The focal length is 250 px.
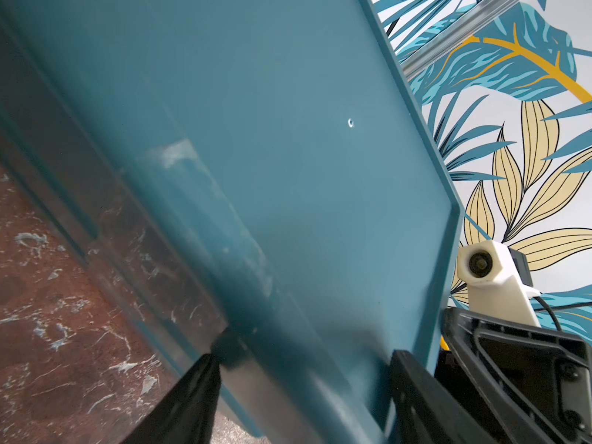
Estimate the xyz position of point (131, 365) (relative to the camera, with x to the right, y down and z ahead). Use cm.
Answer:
(-14.4, 11.7, 22.2)

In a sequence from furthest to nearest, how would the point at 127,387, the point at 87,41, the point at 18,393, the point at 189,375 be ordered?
the point at 127,387, the point at 18,393, the point at 189,375, the point at 87,41

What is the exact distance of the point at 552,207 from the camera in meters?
0.50

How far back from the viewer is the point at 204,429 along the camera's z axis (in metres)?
0.08

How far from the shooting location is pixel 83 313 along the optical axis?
0.21 metres

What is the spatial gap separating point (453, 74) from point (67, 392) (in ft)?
2.69

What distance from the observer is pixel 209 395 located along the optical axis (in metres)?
0.08

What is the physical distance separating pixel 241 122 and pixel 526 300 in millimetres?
213

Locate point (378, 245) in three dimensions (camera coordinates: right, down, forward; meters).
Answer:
(0.038, 0.010, 0.115)

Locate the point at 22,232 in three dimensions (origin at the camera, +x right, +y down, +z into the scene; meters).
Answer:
(-0.212, 0.008, 0.200)

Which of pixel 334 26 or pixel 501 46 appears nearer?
pixel 334 26

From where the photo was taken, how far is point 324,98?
4.42 inches

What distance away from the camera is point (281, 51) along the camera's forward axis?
0.10 meters

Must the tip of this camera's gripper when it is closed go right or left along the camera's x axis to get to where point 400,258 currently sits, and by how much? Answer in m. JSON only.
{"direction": "right", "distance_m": 0.050}

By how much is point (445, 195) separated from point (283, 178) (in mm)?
159

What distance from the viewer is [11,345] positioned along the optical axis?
0.18m

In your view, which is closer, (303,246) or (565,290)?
(303,246)

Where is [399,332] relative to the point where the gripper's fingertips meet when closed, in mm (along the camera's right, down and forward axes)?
(44, -3, 16)

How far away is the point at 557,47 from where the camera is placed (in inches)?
18.15

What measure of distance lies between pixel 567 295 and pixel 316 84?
0.72m

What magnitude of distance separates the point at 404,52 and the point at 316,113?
0.66 meters

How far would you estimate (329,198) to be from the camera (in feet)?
0.33

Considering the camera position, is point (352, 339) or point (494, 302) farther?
point (494, 302)

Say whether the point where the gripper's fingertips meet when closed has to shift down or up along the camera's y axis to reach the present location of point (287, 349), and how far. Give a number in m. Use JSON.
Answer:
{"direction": "up", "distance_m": 0.019}

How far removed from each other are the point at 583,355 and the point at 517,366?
28 millimetres

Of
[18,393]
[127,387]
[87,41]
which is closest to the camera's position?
[87,41]

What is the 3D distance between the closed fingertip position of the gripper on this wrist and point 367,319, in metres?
0.03
